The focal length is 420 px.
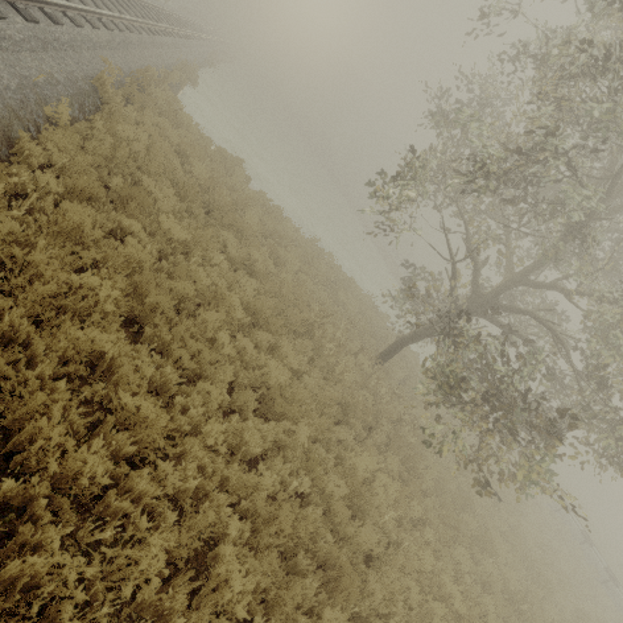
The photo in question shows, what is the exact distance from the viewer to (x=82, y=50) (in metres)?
10.3

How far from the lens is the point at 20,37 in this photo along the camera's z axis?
303 inches

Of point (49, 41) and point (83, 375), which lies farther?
point (49, 41)

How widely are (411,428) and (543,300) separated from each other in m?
8.53

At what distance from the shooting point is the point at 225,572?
410 cm

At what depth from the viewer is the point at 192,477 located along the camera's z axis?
474 centimetres

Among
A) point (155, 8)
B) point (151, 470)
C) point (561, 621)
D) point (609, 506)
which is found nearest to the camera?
point (151, 470)

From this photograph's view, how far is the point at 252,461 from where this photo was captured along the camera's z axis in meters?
6.44

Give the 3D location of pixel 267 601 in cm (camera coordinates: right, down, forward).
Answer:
(-53, 335, 483)

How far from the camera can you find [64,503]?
353cm

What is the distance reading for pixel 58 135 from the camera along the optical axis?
6908 mm

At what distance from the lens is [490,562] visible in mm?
11044

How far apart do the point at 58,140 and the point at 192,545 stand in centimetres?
674

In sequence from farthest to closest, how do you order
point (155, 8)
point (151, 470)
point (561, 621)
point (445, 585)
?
point (155, 8) > point (561, 621) > point (445, 585) > point (151, 470)

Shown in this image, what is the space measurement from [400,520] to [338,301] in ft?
29.8

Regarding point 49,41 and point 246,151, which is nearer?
point 49,41

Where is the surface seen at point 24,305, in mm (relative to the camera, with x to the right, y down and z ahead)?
(-3148, -66, 4411)

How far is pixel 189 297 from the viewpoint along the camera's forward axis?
760 cm

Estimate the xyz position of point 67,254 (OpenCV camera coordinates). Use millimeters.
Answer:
(-3333, -783, 5548)

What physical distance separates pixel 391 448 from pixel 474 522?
3.10 meters
